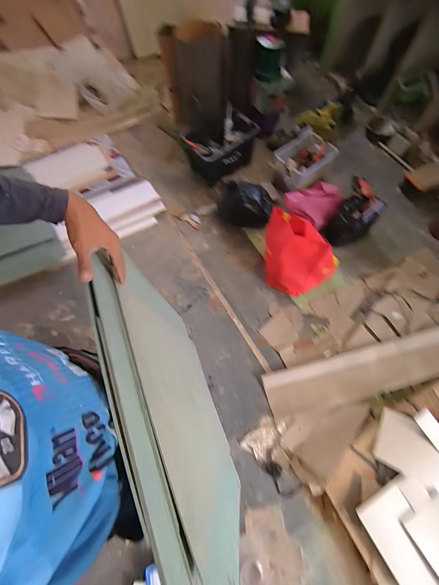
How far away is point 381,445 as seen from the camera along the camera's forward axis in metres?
1.125

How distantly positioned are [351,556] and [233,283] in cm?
127.2

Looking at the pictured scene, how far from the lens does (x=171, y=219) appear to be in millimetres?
1611

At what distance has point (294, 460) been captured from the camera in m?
1.128

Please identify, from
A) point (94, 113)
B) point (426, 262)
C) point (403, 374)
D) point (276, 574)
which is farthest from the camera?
point (94, 113)

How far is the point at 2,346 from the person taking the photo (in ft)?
1.024

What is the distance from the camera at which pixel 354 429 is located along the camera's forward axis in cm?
114.6

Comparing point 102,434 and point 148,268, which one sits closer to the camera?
point 102,434

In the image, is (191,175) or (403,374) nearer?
(403,374)

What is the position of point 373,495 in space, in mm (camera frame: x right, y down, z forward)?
(611, 808, 1034)

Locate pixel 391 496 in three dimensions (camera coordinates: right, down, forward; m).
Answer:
(0.673, 0.798, 1.018)

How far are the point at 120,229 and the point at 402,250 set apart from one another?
5.482 feet

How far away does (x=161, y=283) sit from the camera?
4.873ft

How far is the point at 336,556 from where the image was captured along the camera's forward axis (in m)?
1.019

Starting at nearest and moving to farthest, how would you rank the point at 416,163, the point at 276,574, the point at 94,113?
the point at 276,574 < the point at 416,163 < the point at 94,113

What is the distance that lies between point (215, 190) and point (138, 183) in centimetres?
50.5

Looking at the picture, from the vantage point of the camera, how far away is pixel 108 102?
2.006 metres

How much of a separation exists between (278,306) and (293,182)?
0.784 meters

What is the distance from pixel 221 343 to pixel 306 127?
137.2cm

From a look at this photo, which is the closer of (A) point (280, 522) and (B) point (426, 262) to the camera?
(A) point (280, 522)

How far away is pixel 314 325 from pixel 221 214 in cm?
82.0

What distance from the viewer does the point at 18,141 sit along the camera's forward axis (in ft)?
6.055

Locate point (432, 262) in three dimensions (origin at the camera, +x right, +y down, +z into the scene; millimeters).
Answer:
(1180, -165, 1443)
